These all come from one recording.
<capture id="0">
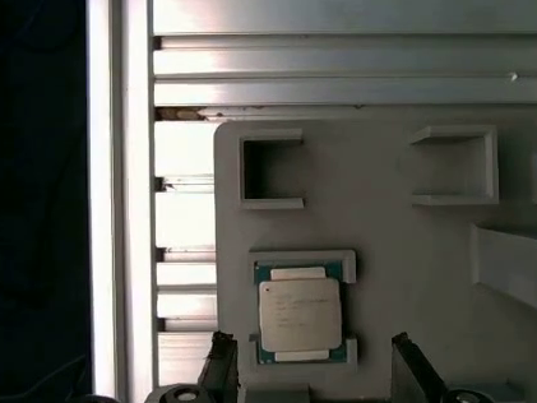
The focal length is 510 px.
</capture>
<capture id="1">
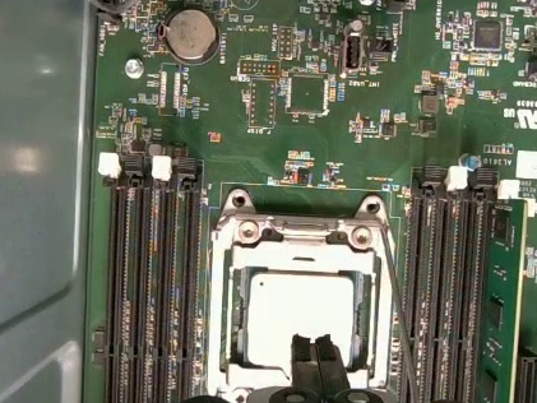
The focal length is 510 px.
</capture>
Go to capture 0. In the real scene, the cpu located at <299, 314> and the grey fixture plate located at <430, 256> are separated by 80 mm, point to point.
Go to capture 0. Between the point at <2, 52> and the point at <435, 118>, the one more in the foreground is the point at <435, 118>.
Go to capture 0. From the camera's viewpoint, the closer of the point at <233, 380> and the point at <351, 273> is the point at <233, 380>.
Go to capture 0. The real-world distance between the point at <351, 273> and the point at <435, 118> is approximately 100 mm.
